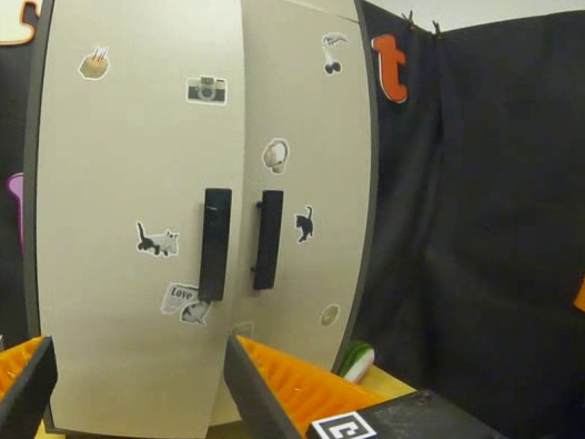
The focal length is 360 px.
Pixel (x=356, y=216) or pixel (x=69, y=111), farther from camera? Pixel (x=356, y=216)
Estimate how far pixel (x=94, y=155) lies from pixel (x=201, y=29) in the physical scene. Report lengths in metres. 0.214 m
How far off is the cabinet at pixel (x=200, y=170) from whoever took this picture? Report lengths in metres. 0.383 m
